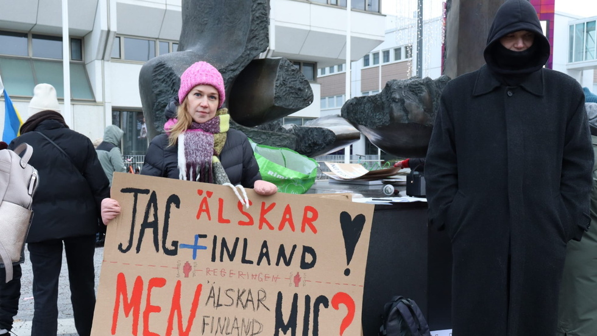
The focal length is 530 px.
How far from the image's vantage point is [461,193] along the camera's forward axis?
2369 mm

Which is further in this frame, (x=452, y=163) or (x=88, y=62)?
(x=88, y=62)

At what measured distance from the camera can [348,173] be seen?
6.83m

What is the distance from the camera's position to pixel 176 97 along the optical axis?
274 centimetres

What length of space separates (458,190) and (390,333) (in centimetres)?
109

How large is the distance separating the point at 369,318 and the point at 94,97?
18321 millimetres

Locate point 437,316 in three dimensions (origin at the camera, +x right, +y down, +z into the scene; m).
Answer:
(0.92, 0.98, 3.49)

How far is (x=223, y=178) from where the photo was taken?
8.36 ft

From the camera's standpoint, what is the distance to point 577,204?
227cm

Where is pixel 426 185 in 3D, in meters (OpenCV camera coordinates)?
(0.61, 0.08, 2.49)

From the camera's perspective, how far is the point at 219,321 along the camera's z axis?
237cm

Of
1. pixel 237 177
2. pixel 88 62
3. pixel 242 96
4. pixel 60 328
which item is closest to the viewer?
pixel 237 177

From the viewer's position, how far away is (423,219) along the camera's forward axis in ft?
11.1

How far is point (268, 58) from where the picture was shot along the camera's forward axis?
15.7ft

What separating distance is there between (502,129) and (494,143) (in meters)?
0.07

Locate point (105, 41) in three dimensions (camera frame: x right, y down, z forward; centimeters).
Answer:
(-678, -443, 1848)

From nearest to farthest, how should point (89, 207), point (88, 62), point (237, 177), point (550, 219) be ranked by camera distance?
point (550, 219) < point (237, 177) < point (89, 207) < point (88, 62)

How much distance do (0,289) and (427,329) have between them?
298 cm

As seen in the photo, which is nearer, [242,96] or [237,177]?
[237,177]

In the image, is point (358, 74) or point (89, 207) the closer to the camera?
point (89, 207)

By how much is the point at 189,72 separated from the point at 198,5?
2.25 m

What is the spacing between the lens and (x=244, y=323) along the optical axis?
2385 mm

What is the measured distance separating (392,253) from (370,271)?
0.60 ft
